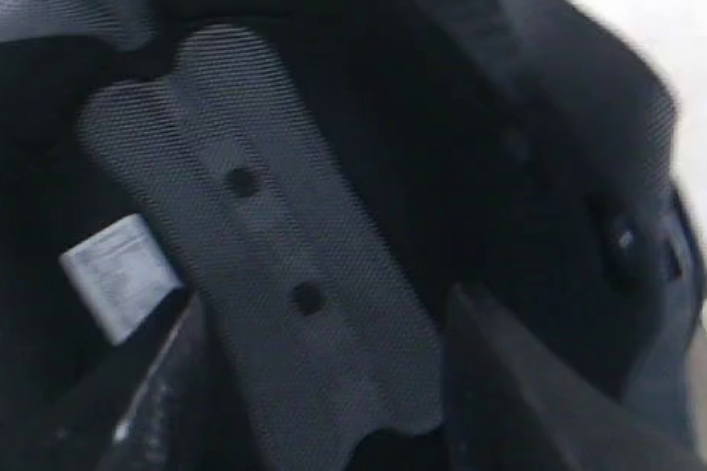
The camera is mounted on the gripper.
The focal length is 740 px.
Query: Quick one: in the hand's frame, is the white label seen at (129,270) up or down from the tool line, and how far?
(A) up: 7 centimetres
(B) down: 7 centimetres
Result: (B) down: 7 centimetres
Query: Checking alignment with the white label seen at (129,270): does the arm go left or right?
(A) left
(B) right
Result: (A) left
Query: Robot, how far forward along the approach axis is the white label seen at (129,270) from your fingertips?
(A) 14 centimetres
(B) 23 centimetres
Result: (A) 14 centimetres
